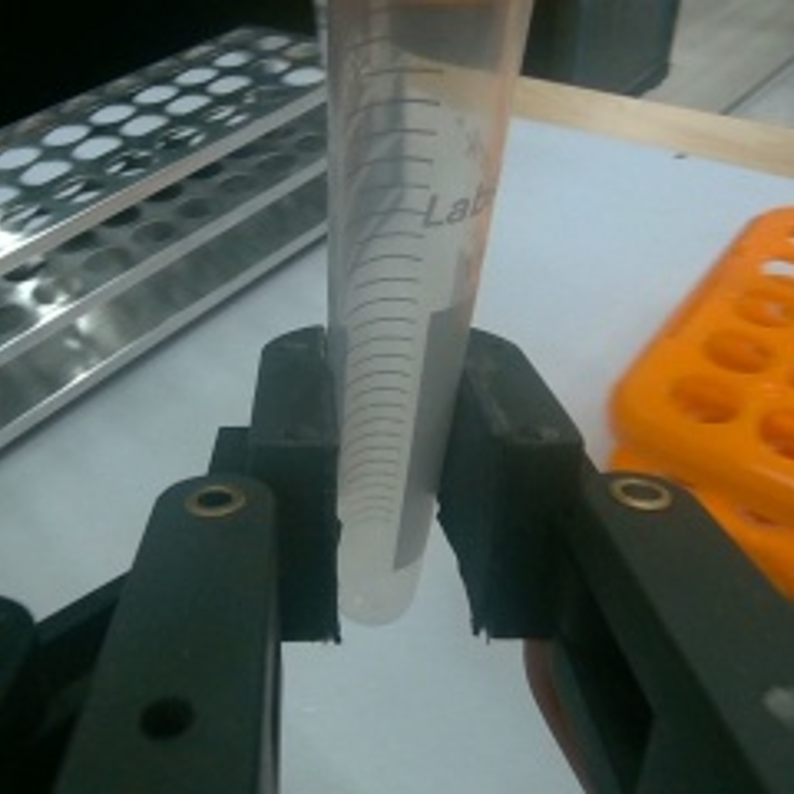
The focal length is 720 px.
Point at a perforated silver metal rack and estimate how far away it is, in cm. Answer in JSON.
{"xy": [4, 269], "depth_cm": 23.6}
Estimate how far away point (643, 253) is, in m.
0.316
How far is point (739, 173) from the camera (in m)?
0.353
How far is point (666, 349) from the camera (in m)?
0.200
